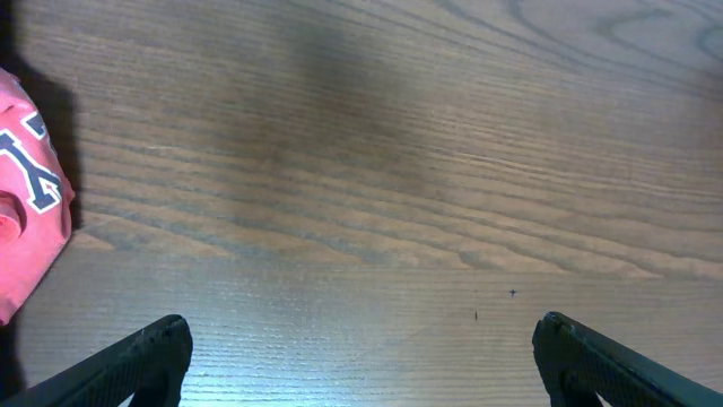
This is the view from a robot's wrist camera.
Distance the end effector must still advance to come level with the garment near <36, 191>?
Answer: around 11 centimetres
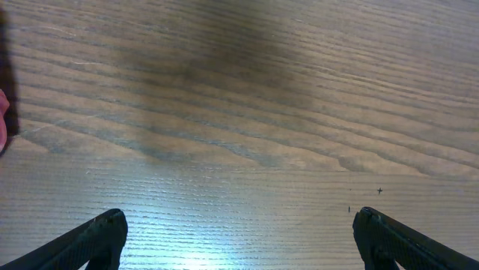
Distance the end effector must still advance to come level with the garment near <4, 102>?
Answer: around 9 centimetres
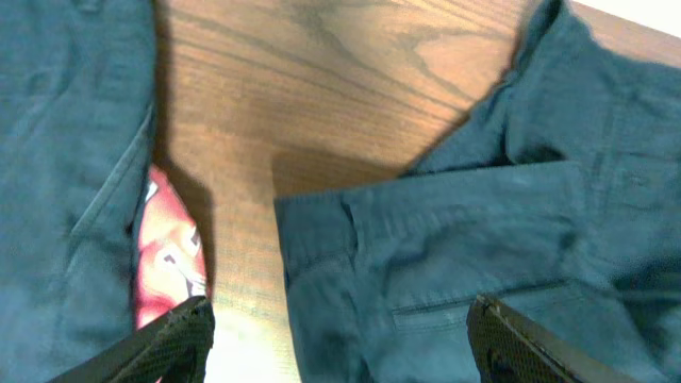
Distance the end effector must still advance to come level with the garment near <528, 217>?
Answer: around 18 centimetres
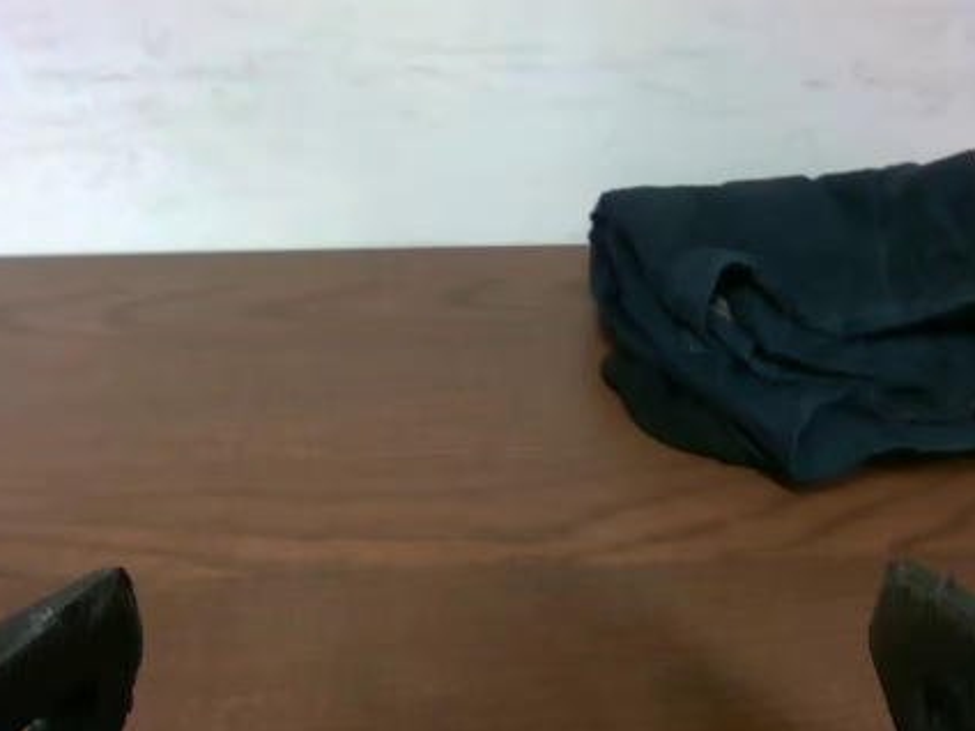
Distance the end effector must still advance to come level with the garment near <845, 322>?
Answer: around 29 centimetres
